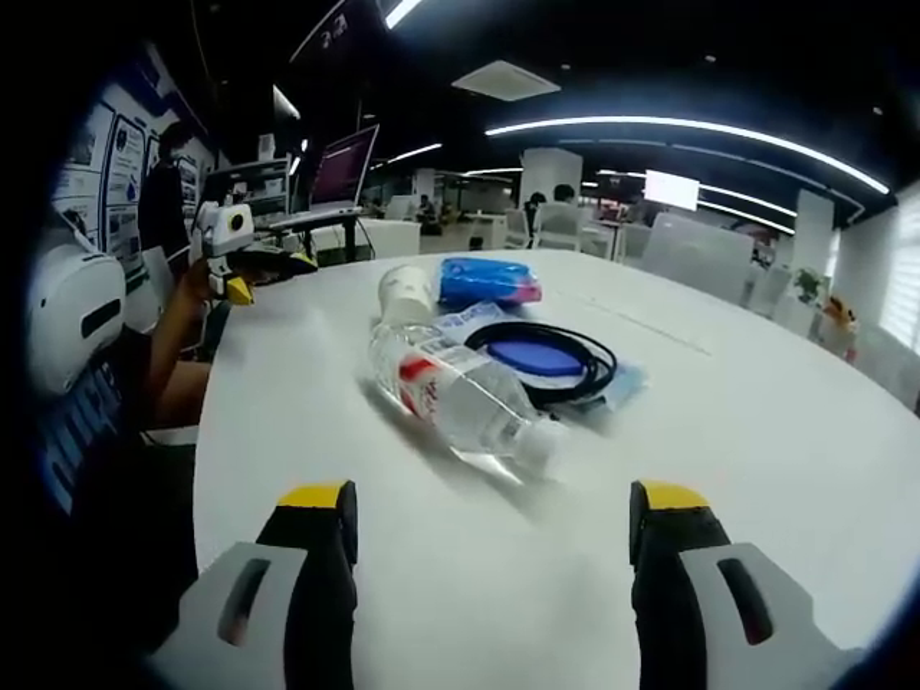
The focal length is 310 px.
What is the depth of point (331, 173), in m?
0.739
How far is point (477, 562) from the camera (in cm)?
12.3
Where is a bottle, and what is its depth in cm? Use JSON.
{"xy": [462, 391], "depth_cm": 17.4}
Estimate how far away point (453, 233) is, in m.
5.031
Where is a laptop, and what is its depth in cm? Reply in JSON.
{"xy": [337, 186], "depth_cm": 71.4}
